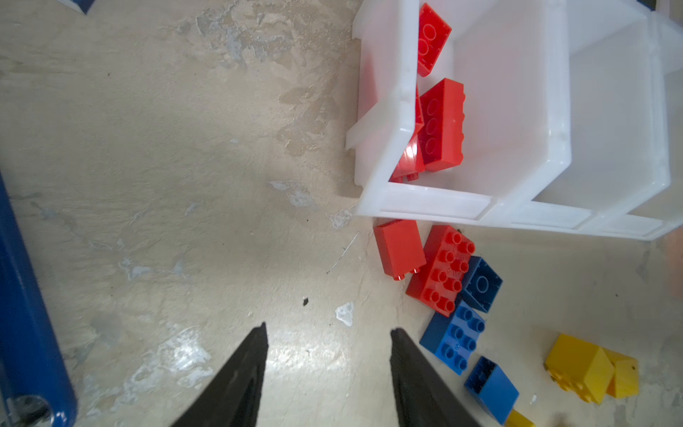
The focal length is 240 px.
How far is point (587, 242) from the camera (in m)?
0.282
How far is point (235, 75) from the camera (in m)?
0.176
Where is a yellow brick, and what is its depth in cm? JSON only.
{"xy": [577, 363], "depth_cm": 23.2}
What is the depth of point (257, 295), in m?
0.170
